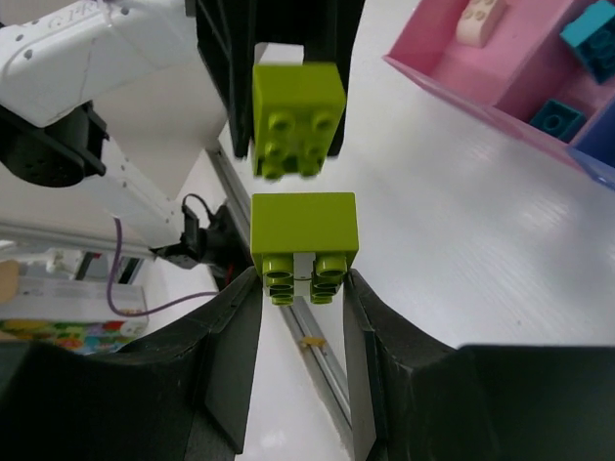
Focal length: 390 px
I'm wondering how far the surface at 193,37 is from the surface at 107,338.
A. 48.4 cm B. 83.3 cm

B

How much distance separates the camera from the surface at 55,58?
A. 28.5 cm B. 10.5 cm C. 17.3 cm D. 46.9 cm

A

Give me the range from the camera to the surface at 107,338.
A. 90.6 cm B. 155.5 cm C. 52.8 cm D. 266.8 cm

A

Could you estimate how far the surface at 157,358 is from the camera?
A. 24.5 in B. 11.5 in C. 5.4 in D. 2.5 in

D

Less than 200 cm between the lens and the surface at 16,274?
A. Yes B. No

A

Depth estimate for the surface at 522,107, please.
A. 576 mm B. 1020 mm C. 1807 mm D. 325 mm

D

